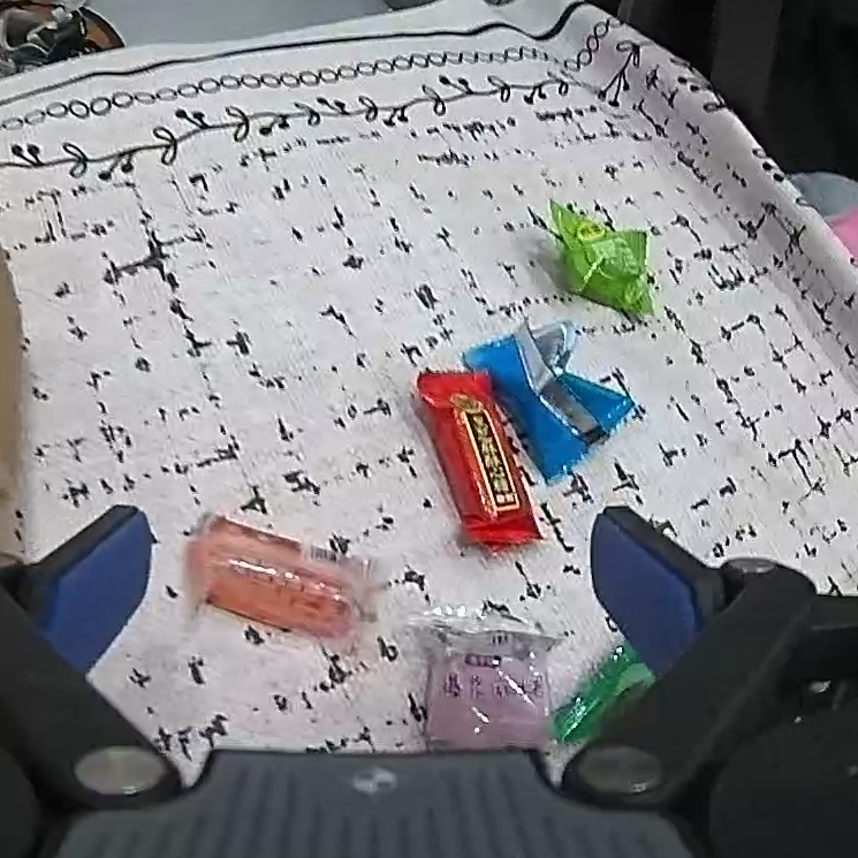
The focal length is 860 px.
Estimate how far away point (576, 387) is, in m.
0.312
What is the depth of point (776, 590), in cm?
8.8
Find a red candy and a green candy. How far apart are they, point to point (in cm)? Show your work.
Red candy: pixel (460, 401), depth ≈ 30.9 cm
Green candy: pixel (607, 266), depth ≈ 35.5 cm
Gap across the image ≈ 8.6 cm
Depth gap = 35.5 - 30.9 = 4.6 cm
Straight-line distance = √(gap across the image² + depth gap²) = √(8.6² + 4.6²) = 9.8 cm
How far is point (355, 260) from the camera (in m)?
0.355
